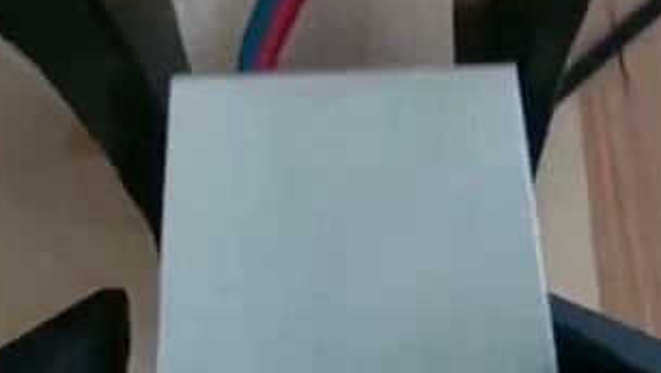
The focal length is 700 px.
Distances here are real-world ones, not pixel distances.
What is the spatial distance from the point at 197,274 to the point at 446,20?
101mm

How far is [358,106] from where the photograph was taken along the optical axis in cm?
9.5

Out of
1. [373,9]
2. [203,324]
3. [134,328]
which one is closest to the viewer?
[203,324]

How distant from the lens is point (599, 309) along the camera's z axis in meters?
0.138

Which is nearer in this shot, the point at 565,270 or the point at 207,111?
the point at 207,111

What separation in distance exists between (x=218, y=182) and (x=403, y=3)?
91mm

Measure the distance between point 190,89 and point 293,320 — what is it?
0.114 ft

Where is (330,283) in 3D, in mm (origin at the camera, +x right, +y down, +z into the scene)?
(0, 12, 87)

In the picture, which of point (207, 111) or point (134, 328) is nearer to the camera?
point (207, 111)

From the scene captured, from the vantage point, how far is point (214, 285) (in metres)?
0.086

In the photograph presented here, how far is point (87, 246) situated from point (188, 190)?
6.1 cm

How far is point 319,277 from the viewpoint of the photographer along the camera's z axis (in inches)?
3.42

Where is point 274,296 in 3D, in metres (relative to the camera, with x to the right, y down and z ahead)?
(-0.007, 0.014, 0.086)

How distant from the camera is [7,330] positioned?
0.134m

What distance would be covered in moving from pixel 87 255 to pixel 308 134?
0.070 metres

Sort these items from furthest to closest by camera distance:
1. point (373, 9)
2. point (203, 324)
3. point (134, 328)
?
point (373, 9) → point (134, 328) → point (203, 324)

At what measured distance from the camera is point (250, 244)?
88 millimetres

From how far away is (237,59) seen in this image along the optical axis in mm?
159

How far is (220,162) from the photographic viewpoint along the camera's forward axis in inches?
3.62

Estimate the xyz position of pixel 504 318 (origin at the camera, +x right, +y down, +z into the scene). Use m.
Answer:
(0.021, 0.016, 0.086)

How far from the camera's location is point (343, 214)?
0.295 ft

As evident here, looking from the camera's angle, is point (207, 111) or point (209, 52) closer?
point (207, 111)
